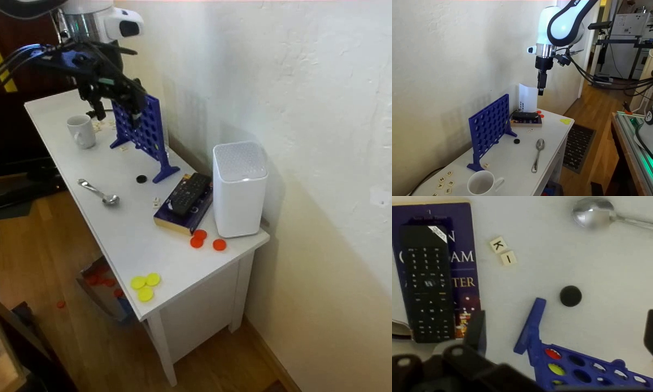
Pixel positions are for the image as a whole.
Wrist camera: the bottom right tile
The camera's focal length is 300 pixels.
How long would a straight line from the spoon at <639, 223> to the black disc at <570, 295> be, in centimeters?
About 13.5 centimeters apart.
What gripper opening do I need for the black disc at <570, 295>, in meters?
I'd estimate 0.032 meters.
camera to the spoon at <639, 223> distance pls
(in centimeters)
I'd estimate 39.8 centimeters.
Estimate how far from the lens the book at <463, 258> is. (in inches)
The book at <463, 258> sits about 15.3 inches away.
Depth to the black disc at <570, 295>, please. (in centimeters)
Looks like 43.8 centimeters.
